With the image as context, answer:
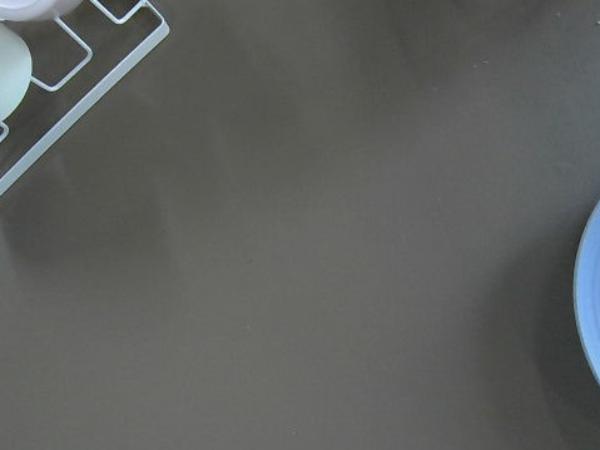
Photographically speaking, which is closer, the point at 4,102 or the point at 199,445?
the point at 4,102

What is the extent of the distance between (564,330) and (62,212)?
36.2cm

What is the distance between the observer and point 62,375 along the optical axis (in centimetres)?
41.0

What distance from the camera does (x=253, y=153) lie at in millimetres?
424

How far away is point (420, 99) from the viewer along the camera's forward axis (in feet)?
1.38

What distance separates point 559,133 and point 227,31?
0.25m

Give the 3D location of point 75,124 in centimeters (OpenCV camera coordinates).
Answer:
(-17.1, -7.7, 43.9)

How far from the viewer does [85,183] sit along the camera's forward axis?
1.414 ft

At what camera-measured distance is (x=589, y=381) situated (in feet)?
1.26

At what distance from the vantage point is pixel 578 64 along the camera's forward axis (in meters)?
0.41

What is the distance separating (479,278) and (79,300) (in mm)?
283

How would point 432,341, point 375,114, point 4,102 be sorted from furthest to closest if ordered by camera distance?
point 375,114 → point 432,341 → point 4,102

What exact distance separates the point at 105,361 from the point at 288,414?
13.6cm

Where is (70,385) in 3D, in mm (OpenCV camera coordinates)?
(-165, 115, 409)

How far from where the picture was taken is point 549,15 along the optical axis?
0.42 meters

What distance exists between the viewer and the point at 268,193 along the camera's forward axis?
0.42m

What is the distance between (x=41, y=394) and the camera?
16.11 inches

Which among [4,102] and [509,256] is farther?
[509,256]

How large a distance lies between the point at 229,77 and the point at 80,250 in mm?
169

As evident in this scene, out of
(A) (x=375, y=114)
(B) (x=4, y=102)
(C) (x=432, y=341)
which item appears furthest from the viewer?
(A) (x=375, y=114)

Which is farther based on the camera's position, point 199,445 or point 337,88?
point 337,88

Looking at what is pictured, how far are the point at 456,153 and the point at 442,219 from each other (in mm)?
48

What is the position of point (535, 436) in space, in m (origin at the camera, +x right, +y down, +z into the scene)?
(0.151, 0.136, 0.380)
